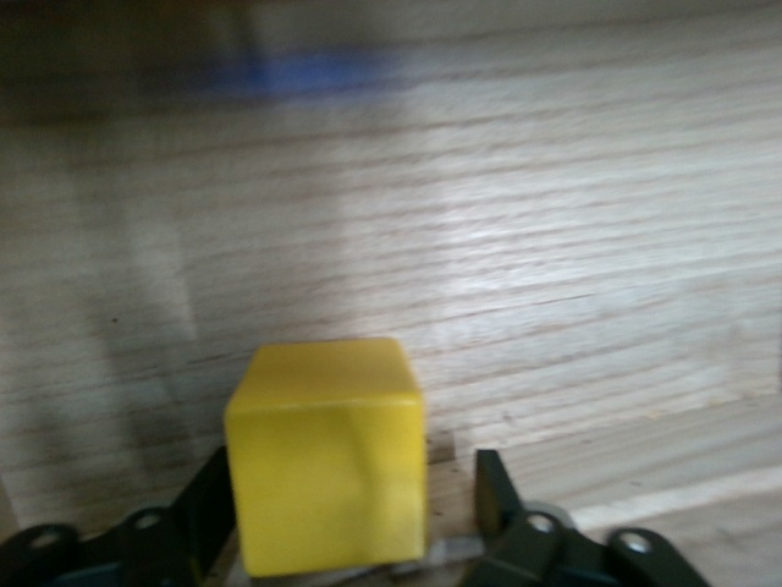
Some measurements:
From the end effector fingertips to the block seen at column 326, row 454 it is 5.0 cm.
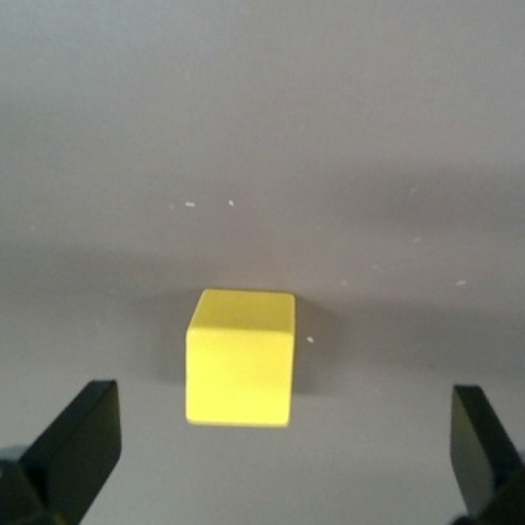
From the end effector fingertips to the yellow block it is 10.2 cm.
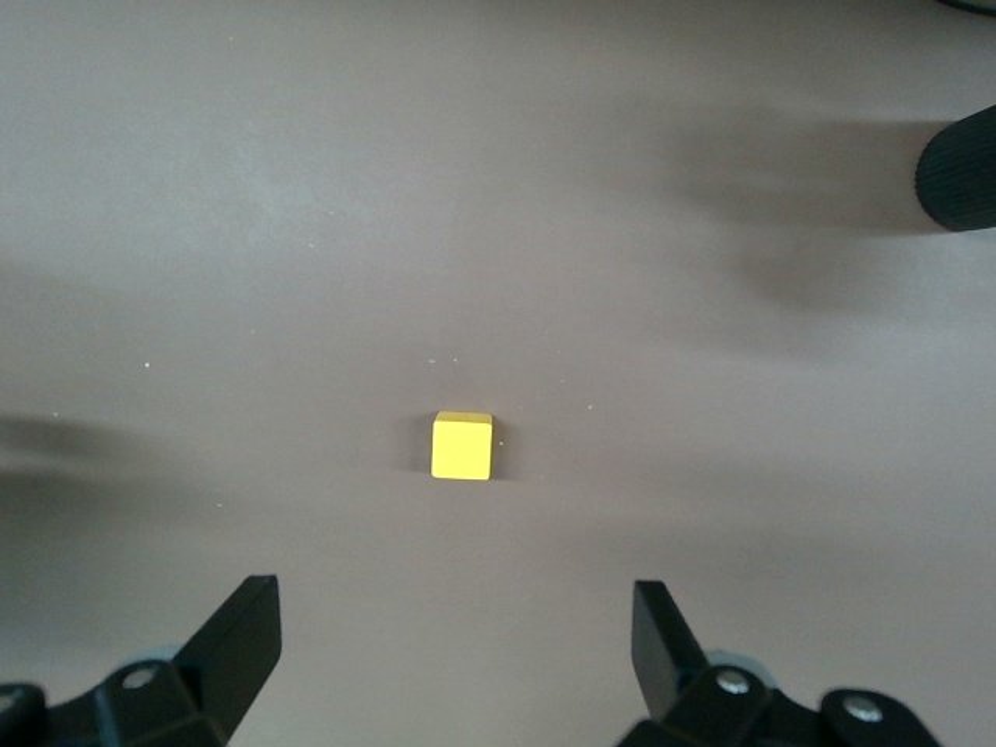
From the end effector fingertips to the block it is 35.1 cm.
